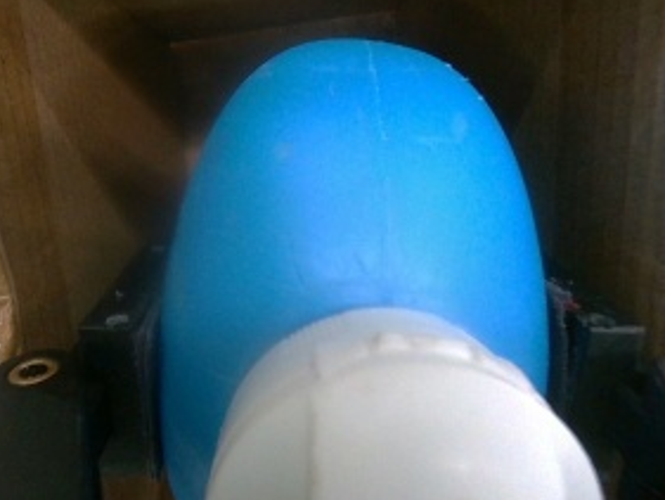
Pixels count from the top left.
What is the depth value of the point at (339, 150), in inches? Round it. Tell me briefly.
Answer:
The camera sees the point at (339, 150) at a depth of 3in.
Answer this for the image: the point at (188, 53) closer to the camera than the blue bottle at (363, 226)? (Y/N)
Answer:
N
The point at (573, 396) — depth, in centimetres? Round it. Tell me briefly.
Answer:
The point at (573, 396) appears at a camera distance of 8cm.
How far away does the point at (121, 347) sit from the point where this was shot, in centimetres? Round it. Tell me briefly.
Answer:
Along the camera's viewing axis, the point at (121, 347) is 7cm out.
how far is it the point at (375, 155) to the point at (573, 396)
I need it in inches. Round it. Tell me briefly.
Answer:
The point at (573, 396) lies at a distance from the point at (375, 155) of about 2in.
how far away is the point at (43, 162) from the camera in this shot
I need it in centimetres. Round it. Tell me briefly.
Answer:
The point at (43, 162) lies at roughly 8cm from the camera.
